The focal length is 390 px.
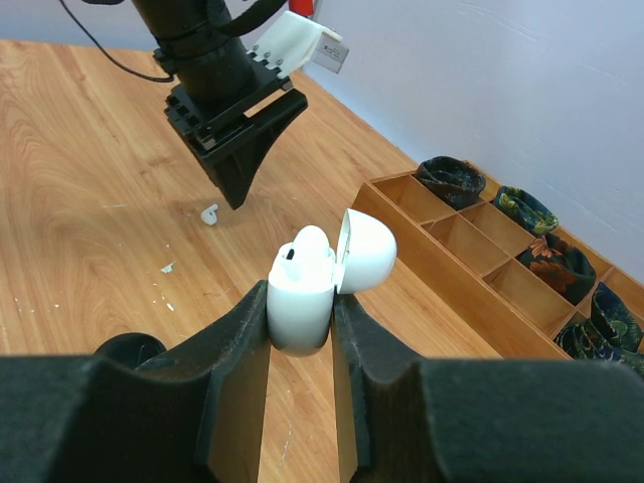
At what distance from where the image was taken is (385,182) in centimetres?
49.9

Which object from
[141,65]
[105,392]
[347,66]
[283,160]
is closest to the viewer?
[105,392]

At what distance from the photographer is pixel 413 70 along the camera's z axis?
0.691 meters

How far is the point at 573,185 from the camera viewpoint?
550 mm

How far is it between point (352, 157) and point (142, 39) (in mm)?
421

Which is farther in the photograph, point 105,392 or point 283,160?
point 283,160

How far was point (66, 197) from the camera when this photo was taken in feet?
1.198

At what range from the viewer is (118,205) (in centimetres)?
37.9

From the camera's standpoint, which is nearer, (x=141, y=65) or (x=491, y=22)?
(x=491, y=22)

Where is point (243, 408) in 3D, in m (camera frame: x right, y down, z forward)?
(-0.017, 0.037, 0.085)

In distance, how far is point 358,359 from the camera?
75mm

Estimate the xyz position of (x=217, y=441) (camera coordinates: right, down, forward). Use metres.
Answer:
(-0.017, 0.034, 0.065)

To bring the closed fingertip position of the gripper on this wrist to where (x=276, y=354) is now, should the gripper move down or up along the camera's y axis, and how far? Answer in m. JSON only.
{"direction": "down", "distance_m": 0.074}

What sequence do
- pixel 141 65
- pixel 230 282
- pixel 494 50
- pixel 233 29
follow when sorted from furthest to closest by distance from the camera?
1. pixel 141 65
2. pixel 494 50
3. pixel 230 282
4. pixel 233 29

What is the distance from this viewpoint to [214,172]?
1.054 ft

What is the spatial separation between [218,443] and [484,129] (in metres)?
0.658

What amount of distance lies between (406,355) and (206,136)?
0.260 metres

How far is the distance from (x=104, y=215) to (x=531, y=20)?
599 millimetres

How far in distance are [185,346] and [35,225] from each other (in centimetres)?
32.7

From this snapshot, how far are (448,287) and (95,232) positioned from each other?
0.353 m

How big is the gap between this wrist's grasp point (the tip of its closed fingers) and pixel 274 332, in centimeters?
2.8

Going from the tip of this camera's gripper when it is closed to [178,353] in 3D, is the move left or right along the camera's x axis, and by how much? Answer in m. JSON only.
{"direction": "left", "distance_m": 0.022}

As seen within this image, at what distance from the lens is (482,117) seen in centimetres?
62.1

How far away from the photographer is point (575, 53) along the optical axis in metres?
0.511

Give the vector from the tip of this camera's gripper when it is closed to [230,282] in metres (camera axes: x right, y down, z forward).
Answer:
(-0.073, 0.020, 0.206)

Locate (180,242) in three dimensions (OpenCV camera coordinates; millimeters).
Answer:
(-131, 3, 371)
